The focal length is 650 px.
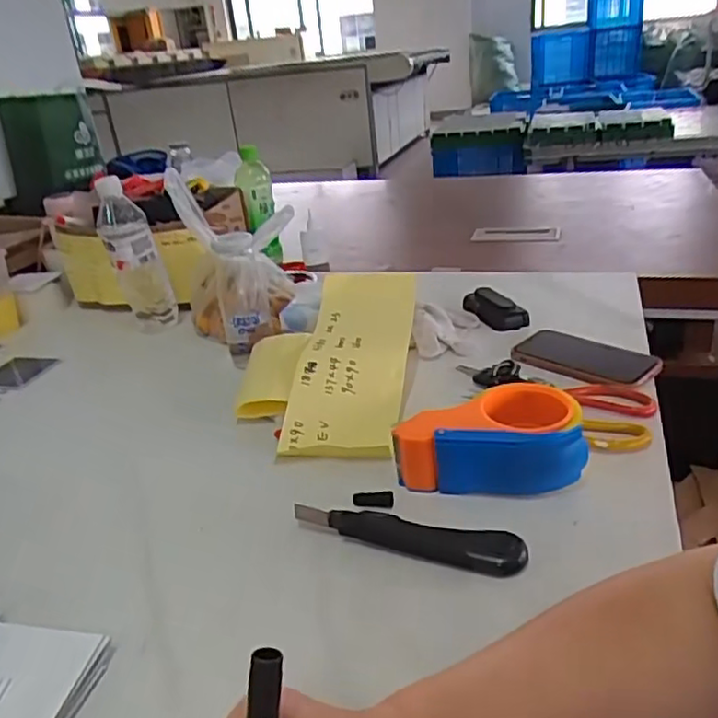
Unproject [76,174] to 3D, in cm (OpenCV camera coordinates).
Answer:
(-63.8, -41.8, 146.6)

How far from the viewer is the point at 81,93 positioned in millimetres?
1508

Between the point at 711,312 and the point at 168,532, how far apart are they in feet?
2.727

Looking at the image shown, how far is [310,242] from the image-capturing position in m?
1.136

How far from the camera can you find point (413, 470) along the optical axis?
0.552m

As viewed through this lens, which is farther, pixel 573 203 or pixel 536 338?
pixel 573 203

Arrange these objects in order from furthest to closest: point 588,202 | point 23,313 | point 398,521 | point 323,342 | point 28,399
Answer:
point 588,202, point 23,313, point 28,399, point 323,342, point 398,521

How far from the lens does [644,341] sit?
1.004m

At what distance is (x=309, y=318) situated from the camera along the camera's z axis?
0.798 m

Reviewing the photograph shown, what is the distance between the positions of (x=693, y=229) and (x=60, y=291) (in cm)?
109.3

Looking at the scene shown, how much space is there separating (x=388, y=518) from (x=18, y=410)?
51.3 centimetres

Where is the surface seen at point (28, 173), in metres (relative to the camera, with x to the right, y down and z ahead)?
(-0.740, -0.416, 1.454)

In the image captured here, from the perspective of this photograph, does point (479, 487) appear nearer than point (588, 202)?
Yes

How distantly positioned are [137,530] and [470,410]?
0.305 metres

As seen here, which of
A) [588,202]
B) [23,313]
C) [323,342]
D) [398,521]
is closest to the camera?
[398,521]

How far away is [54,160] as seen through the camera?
145.5 cm

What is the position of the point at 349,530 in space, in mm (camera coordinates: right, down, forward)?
(-8, 135, 510)

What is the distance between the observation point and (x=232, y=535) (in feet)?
1.765

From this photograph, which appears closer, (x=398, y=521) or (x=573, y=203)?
(x=398, y=521)

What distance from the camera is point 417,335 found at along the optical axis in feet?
2.668

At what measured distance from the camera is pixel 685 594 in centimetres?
35.6

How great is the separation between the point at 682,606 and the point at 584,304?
2.277ft

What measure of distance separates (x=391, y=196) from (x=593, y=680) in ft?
4.500
